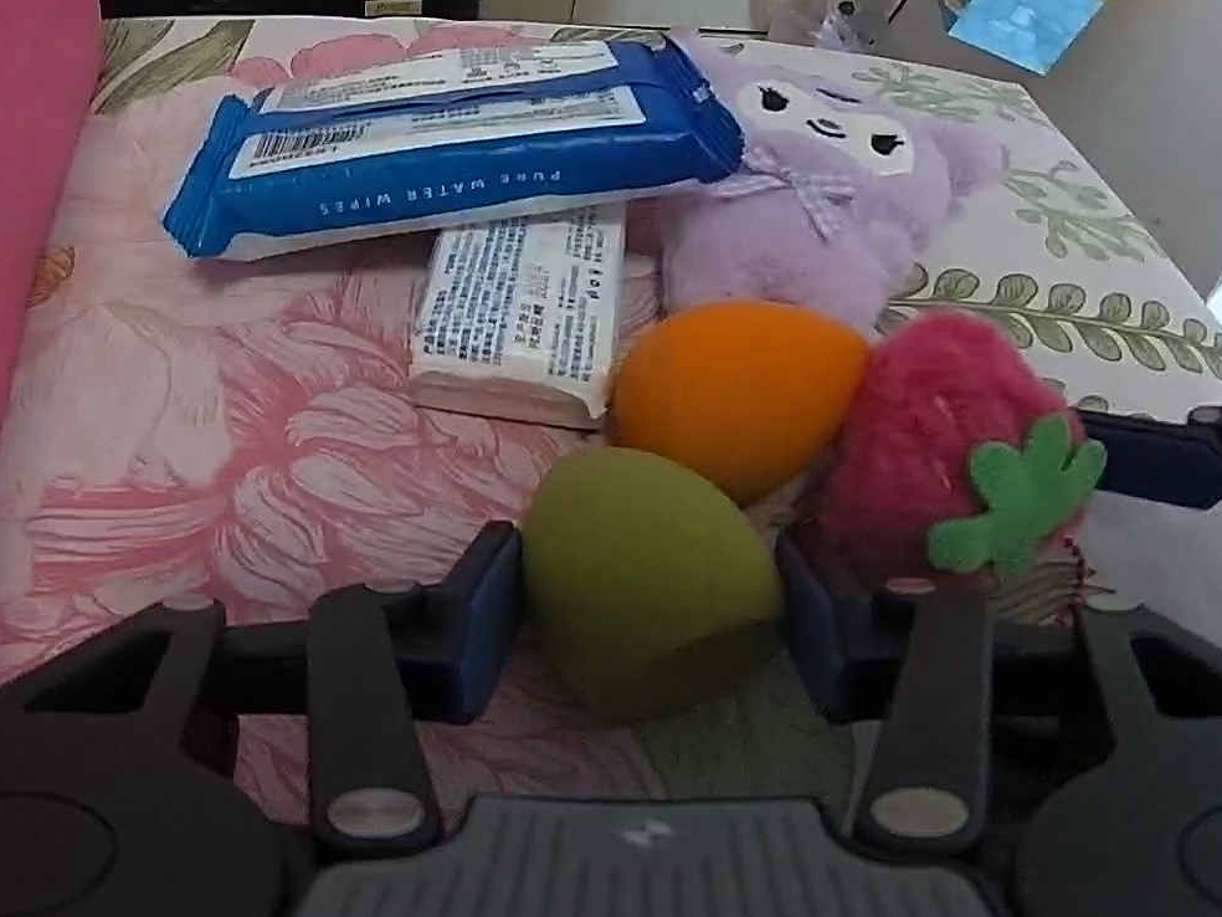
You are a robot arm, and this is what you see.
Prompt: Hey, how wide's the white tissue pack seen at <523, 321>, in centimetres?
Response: 4.2 cm

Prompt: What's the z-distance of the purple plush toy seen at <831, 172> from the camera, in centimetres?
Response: 22.4 cm

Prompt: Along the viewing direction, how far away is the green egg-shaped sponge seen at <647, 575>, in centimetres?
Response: 12.9 cm

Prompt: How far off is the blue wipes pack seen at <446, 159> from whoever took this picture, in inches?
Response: 7.3 in

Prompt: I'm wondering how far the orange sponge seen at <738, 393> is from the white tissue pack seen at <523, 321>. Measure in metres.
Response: 0.046 m

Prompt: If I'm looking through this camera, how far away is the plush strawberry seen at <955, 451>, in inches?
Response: 6.3 in

